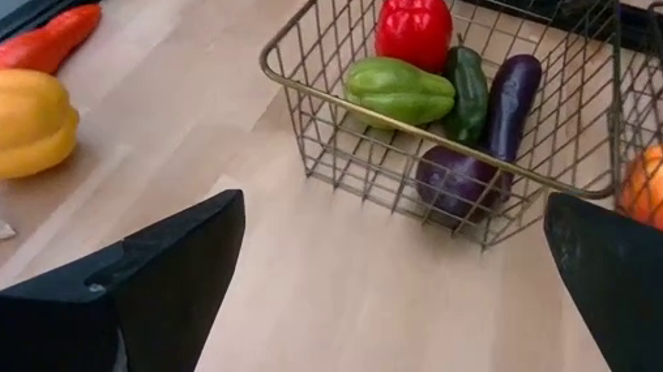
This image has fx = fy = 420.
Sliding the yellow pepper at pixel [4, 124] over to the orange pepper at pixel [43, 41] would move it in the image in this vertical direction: up.
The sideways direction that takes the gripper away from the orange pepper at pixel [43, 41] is right.
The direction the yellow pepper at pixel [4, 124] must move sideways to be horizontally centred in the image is right.
